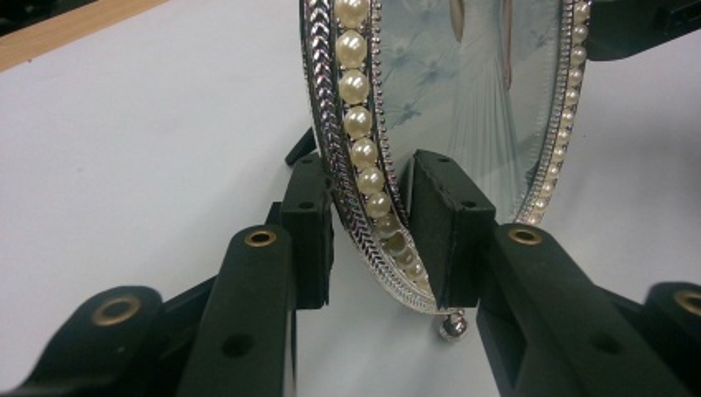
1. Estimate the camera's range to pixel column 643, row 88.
276 millimetres.
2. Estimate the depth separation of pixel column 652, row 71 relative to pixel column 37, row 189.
103 millimetres.
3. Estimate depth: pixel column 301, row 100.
248 millimetres.
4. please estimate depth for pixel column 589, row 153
226 millimetres.
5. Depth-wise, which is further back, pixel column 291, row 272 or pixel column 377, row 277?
Pixel column 377, row 277.
